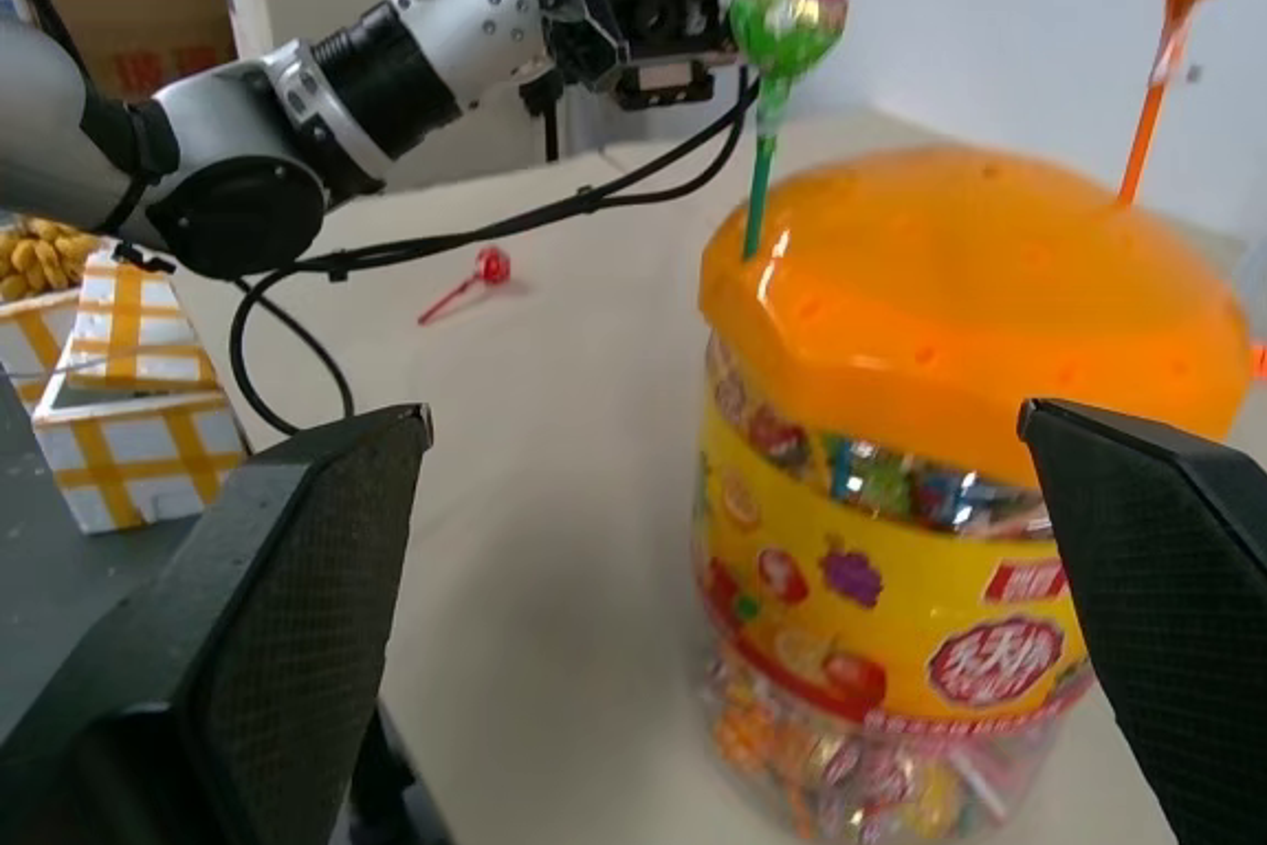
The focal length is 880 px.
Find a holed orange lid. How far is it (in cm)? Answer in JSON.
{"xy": [931, 287], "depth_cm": 19.9}
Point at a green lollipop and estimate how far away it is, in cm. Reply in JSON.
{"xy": [788, 7], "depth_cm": 18.7}
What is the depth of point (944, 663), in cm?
23.1
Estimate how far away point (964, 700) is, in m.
0.239
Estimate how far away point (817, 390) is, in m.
0.202
